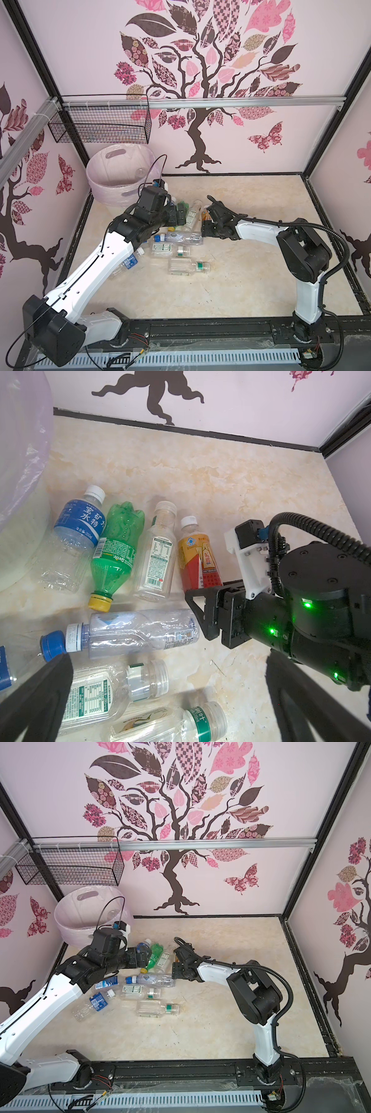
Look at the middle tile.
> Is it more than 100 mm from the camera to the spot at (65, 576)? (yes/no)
Yes
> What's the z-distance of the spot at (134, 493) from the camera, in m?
0.396 m
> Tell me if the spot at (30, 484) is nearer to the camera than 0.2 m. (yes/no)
Yes
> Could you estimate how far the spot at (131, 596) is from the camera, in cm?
33.8 cm
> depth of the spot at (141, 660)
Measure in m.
0.317 m
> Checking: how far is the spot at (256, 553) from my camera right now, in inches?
10.6 in
